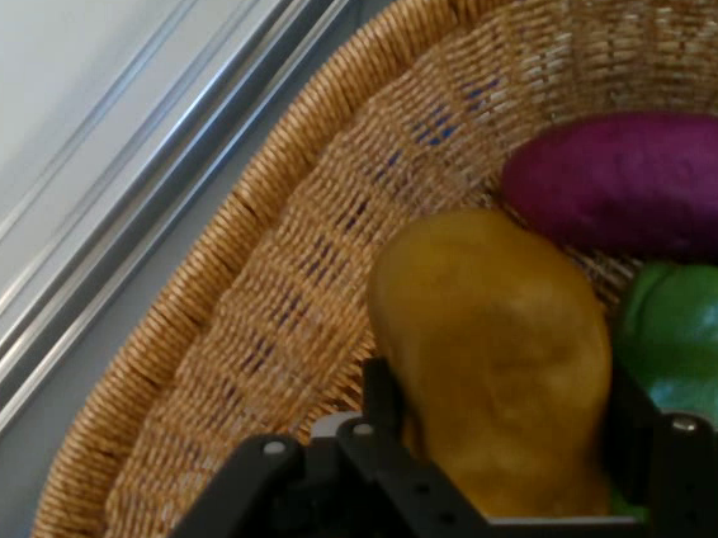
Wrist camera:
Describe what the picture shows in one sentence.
A black gripper is around a lumpy yellow-brown item in a woven basket, next to a purple item and a shiny green one, with silvery metal rails beside the basket.
How much greater is the camera distance to pixel 683,102 than to the point at 494,354? Tell me briefly.
by 0.122 m
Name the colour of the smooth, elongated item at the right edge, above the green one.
Purple
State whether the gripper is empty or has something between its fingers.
Something between its fingers
